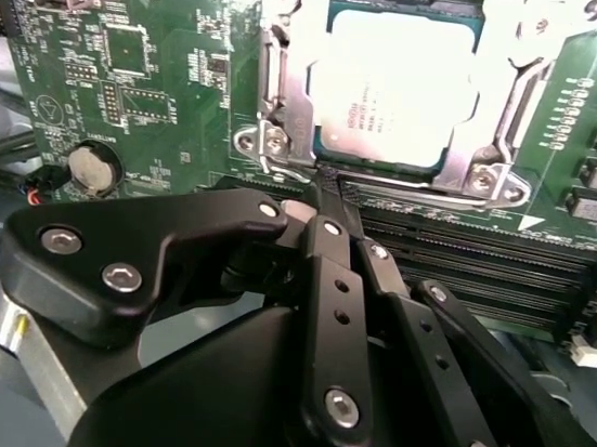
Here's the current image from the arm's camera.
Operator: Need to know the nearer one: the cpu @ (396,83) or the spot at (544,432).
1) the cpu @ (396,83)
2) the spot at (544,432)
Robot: 2) the spot at (544,432)
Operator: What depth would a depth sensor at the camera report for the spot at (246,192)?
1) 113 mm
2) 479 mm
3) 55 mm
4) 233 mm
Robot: 1) 113 mm
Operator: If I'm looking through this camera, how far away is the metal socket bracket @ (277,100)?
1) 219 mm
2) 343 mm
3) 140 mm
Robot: 3) 140 mm
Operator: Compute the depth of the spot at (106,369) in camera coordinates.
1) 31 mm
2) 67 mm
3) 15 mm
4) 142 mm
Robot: 2) 67 mm
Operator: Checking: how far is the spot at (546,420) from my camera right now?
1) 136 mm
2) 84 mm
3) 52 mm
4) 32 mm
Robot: 2) 84 mm
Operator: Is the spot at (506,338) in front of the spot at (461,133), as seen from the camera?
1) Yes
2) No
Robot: 2) No
